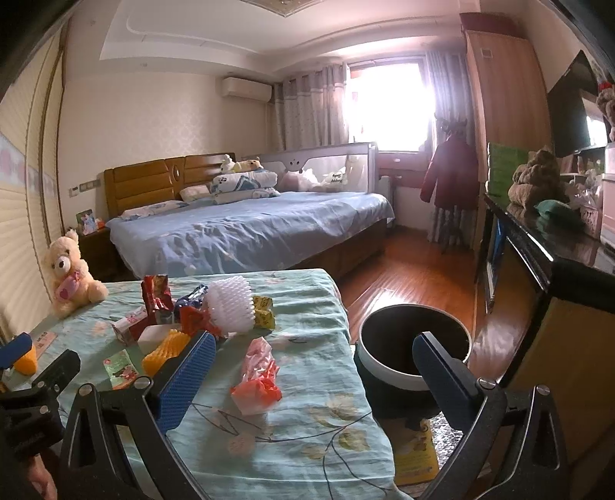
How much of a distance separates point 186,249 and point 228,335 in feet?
1.502

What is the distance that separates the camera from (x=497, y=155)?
3.411ft

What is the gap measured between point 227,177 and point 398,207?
1912mm

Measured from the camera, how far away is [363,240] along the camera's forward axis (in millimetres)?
1623

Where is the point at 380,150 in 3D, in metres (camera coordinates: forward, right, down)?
(2.518, 0.815, -1.351)

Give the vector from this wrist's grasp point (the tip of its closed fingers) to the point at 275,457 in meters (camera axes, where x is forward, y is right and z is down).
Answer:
(0.040, -0.036, 0.148)

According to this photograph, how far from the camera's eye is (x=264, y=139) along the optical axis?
3.285 meters

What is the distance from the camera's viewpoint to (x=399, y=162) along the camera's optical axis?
241.9 cm

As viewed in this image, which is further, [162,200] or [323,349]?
[162,200]

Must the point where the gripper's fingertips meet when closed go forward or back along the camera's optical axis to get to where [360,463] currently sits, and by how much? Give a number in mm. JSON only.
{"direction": "forward", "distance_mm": 31}

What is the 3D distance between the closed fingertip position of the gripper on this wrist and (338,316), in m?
0.275

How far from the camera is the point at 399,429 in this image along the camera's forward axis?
0.972 feet

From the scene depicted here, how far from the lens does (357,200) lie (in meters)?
1.580

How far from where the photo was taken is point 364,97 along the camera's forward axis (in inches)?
95.78

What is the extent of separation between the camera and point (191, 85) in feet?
6.910

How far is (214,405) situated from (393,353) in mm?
359

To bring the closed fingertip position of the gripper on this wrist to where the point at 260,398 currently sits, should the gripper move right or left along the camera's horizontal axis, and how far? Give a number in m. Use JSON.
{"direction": "left", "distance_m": 0.054}

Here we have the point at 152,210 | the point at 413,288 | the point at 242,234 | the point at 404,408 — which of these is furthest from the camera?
the point at 152,210

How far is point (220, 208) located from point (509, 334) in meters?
1.660

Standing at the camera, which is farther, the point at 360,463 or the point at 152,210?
the point at 152,210

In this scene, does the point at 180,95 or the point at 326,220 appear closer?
the point at 326,220

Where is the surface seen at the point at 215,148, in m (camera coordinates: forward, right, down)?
(2.690, -1.289, -1.534)

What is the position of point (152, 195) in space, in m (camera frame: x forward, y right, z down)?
(2.076, -1.735, -0.752)

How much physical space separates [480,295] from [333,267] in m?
0.827

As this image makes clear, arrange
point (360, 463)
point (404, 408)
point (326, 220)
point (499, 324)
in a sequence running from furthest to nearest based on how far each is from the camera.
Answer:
point (326, 220)
point (499, 324)
point (404, 408)
point (360, 463)

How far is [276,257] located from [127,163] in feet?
7.605

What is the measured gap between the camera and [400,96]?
2168 mm
